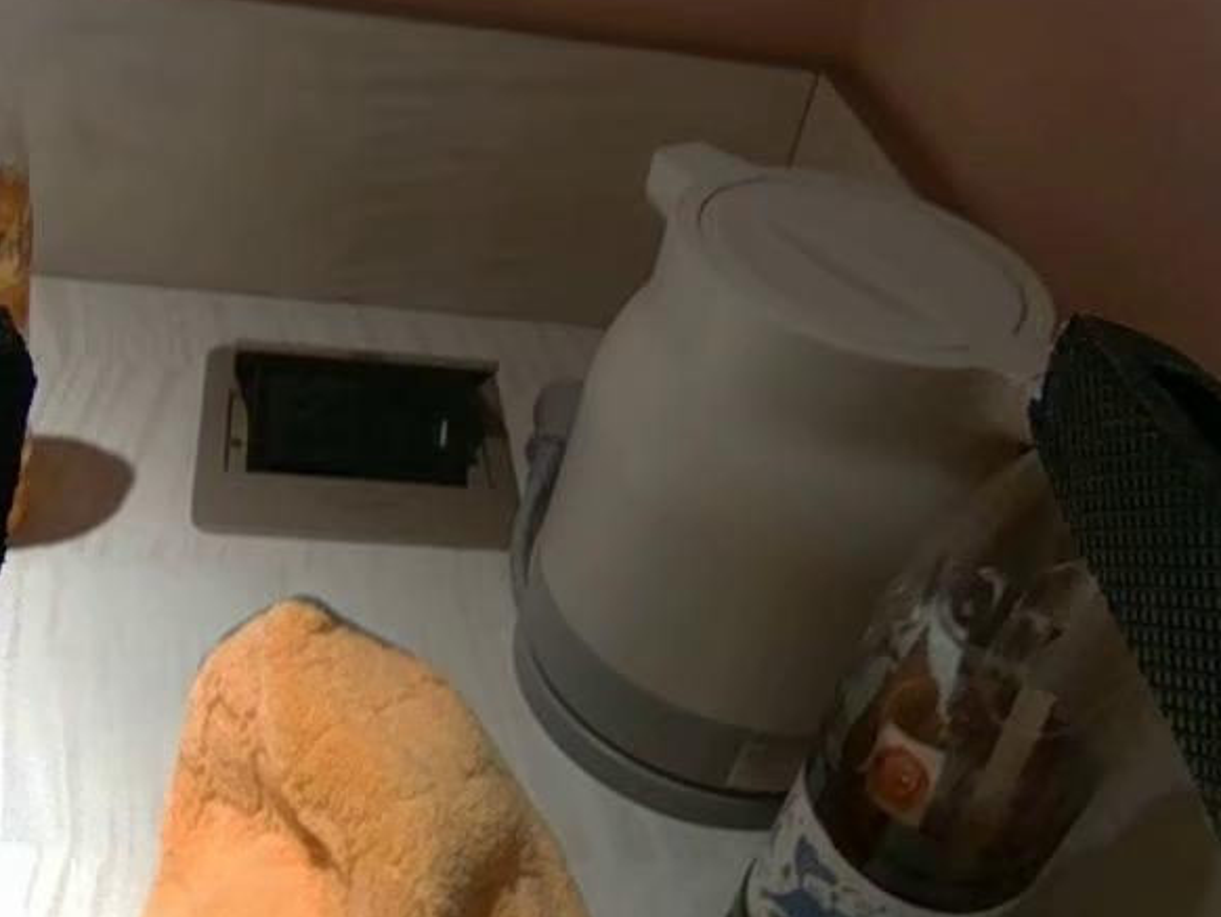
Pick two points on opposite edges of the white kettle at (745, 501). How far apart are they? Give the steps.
Actual size ≈ 21.3 cm
Edges: (613, 784), (891, 192)
Size in the image = sqrt((891 - 613)^2 + (784 - 192)^2) = 654 px
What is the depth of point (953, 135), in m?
0.530
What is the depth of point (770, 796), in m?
0.445
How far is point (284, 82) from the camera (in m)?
0.611
